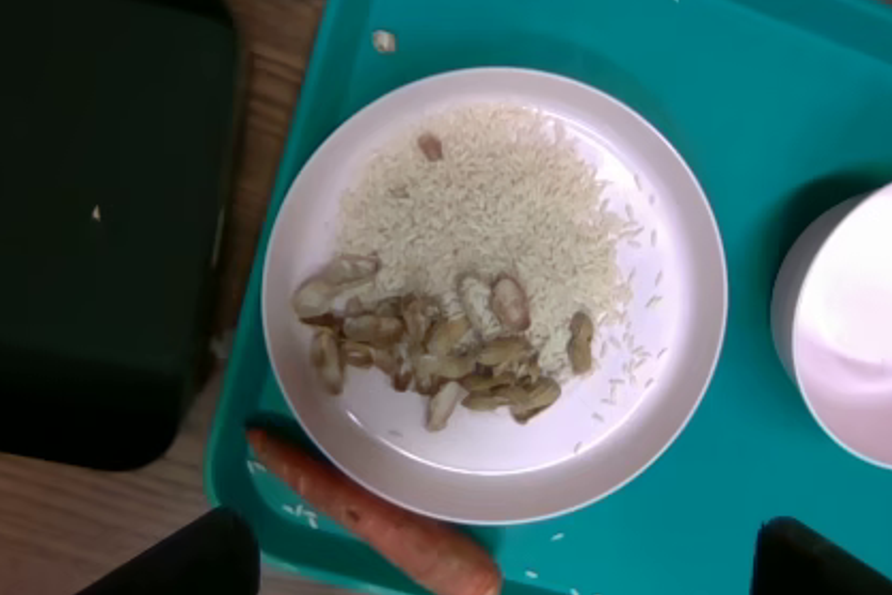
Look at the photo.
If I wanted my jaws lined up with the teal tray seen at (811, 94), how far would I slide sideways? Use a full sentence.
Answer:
Laterally, the teal tray seen at (811, 94) lies away from the gripper tips by 12.9 centimetres right.
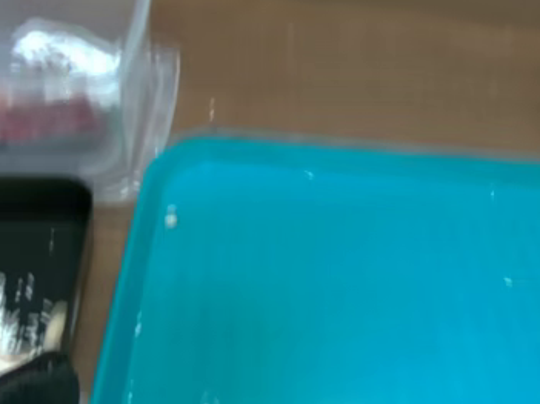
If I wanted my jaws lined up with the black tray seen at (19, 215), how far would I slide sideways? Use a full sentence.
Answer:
Laterally, the black tray seen at (19, 215) lies away from the gripper tips by 20.1 centimetres left.
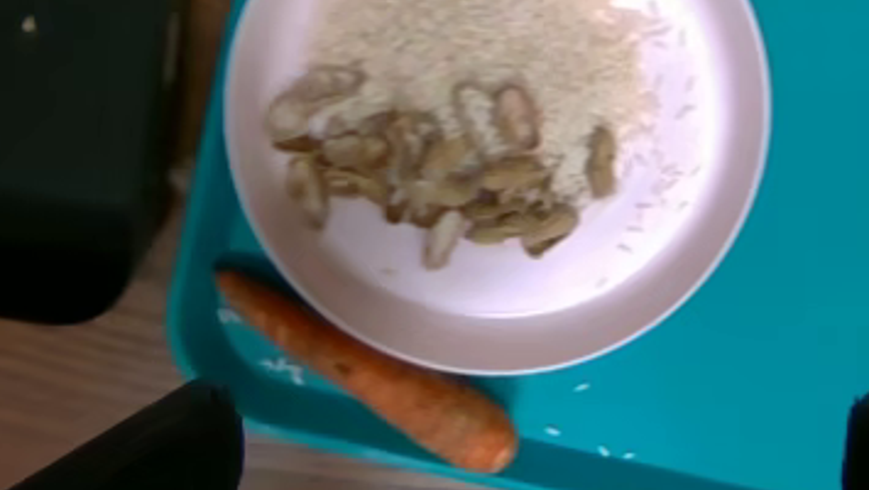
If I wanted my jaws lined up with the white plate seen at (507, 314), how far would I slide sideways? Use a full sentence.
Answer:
Laterally, the white plate seen at (507, 314) lies away from the gripper tips by 1.4 centimetres left.
